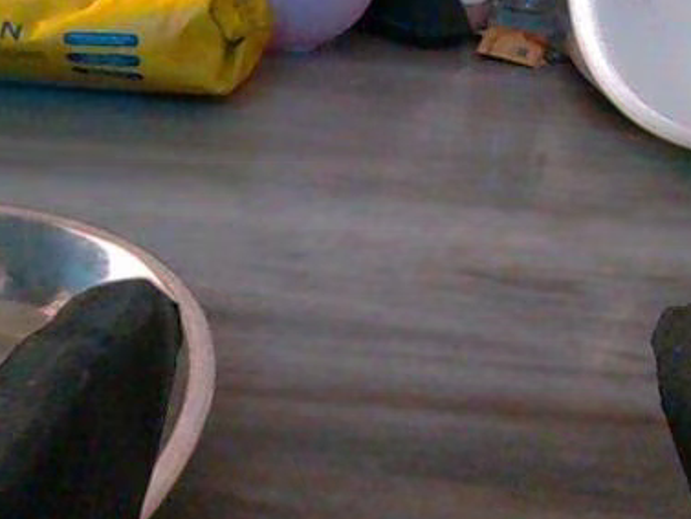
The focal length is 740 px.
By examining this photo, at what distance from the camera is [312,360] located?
197 millimetres

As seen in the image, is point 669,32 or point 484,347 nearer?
point 484,347

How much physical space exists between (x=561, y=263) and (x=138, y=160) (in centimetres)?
16.5

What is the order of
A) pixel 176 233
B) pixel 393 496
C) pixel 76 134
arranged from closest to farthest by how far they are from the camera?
pixel 393 496 → pixel 176 233 → pixel 76 134

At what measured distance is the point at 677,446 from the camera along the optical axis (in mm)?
91

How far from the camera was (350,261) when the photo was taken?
9.53 inches

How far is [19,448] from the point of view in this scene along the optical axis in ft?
0.206

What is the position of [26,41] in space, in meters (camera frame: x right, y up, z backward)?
(-0.143, 0.098, -0.335)

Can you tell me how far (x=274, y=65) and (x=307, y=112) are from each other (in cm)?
7.9

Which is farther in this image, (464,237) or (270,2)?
(270,2)

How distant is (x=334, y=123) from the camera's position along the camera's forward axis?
34.6cm

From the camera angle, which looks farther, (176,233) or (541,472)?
(176,233)

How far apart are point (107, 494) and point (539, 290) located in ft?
0.601

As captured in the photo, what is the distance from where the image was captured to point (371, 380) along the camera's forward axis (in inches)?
7.55

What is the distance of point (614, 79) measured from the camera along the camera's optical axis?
346 millimetres

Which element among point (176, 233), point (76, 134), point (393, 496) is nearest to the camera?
point (393, 496)

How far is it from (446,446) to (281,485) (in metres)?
0.040

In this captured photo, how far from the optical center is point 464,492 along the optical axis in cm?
16.0

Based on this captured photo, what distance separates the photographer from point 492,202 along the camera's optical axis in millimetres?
289

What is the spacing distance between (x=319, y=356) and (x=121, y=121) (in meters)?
0.176

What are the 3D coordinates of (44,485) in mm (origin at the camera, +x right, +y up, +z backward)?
(-26, -19, -64)

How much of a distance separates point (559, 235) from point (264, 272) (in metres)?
0.111

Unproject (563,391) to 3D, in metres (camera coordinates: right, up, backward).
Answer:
(0.057, -0.035, -0.194)
